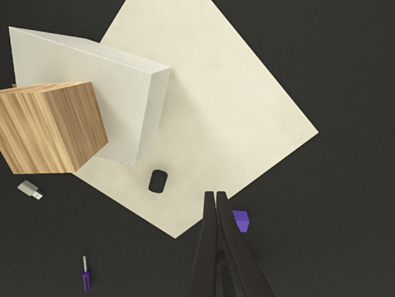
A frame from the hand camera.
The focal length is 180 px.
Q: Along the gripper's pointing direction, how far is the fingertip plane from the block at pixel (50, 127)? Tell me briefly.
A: 19 mm in the pointing direction.
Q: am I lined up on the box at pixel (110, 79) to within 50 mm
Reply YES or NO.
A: NO.
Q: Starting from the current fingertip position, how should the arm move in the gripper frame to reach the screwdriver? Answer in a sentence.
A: Travel 233 mm left, 332 mm down and 146 mm forward.
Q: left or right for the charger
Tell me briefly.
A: Hmm, left.
